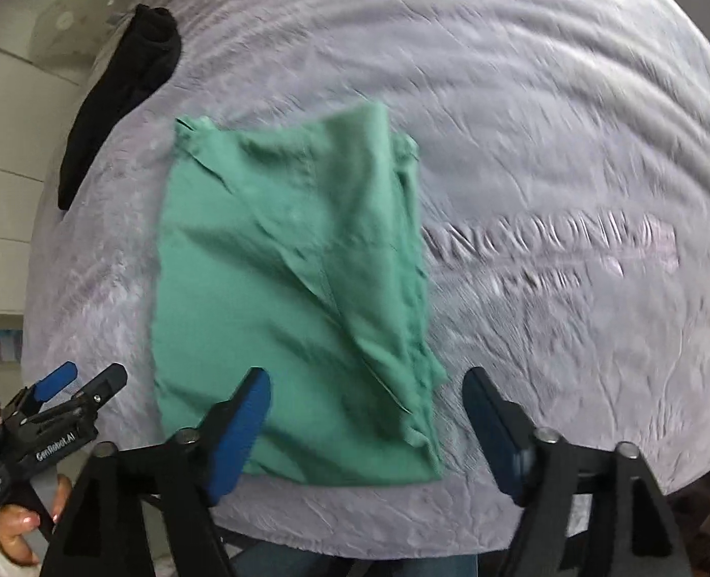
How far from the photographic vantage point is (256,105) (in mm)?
313

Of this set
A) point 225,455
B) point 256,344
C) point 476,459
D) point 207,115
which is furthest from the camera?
point 207,115

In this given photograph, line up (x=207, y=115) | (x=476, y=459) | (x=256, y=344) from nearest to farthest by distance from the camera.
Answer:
1. (x=476, y=459)
2. (x=256, y=344)
3. (x=207, y=115)

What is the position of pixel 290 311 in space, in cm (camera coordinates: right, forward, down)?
(-4.8, 23.0, 1.7)

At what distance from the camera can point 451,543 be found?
17.4cm

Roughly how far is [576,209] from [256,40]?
1.424ft

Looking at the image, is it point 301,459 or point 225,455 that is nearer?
point 225,455

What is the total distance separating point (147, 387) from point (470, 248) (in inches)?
15.17

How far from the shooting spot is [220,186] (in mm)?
277

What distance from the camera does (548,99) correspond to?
0.678 feet

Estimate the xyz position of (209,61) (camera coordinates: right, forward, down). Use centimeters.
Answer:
(-22.8, 35.6, -34.9)

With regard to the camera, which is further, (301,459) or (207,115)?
(207,115)

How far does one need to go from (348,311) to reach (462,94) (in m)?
0.216

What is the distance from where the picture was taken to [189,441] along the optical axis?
7.4 centimetres

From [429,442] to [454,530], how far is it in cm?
8.5

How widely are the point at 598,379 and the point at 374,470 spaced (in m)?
0.170

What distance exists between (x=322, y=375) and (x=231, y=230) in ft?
0.474

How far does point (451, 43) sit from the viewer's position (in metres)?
0.234

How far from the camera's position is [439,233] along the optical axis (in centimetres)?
23.4

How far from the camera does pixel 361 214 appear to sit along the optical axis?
0.709 ft

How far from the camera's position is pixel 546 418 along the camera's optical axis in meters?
0.170

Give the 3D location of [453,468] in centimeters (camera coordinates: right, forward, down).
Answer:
(6.7, 18.4, 12.3)

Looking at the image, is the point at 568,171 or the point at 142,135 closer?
the point at 568,171
